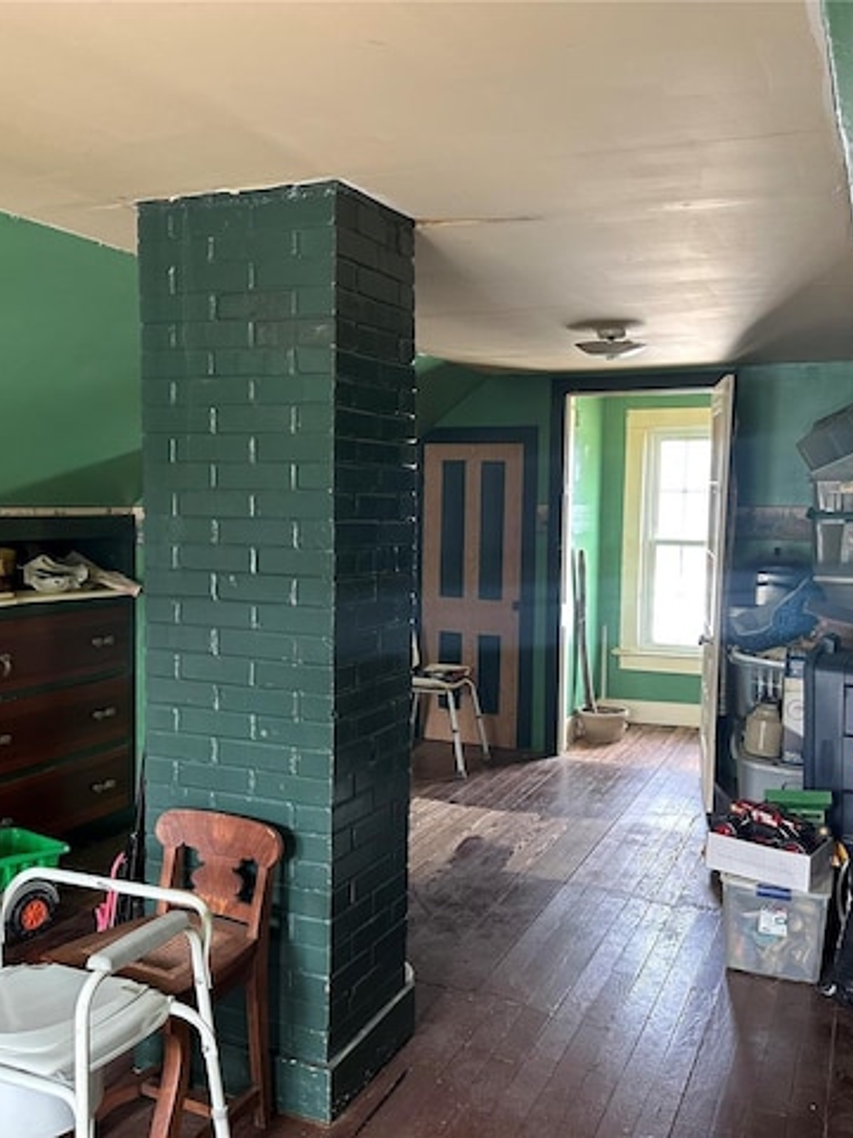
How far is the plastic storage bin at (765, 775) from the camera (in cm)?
402.0
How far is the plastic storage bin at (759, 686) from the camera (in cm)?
444.5
